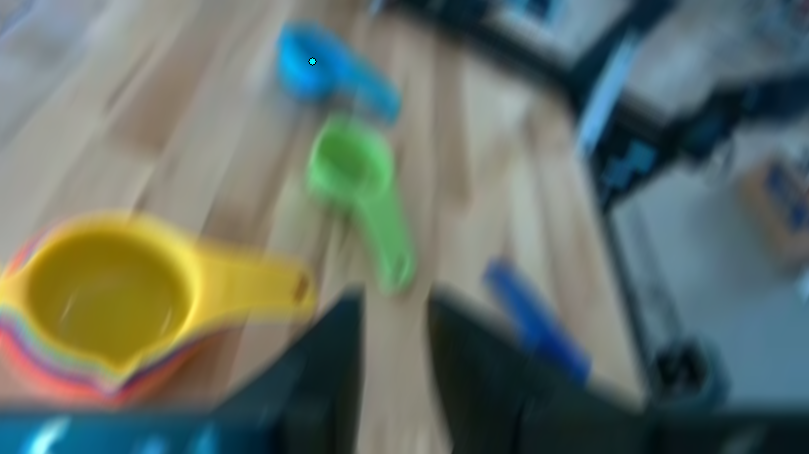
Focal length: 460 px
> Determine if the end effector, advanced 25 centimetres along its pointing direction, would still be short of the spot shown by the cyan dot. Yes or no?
Yes
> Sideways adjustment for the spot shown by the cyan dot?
5.1 centimetres left
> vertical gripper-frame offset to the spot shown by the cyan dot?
6.0 centimetres up
